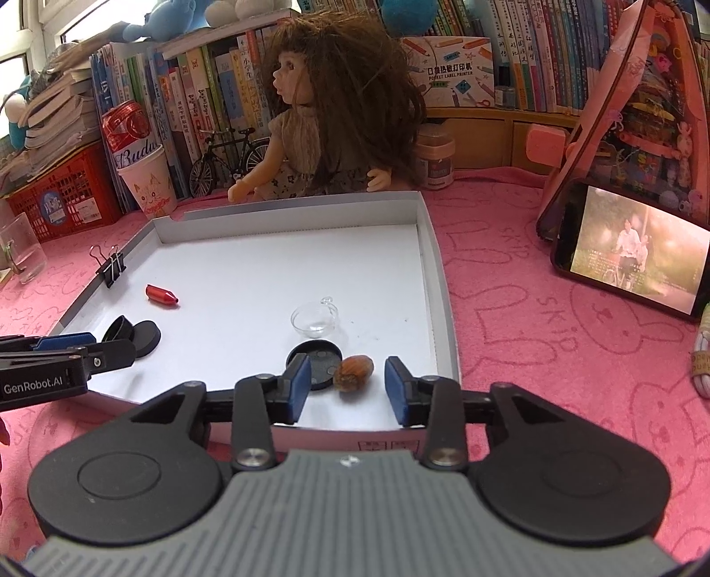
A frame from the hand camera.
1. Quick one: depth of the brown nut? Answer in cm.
17.2 centimetres
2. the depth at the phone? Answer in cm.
19.2 centimetres
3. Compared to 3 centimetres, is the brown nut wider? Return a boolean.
false
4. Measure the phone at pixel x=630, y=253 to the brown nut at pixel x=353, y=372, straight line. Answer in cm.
23.3 centimetres
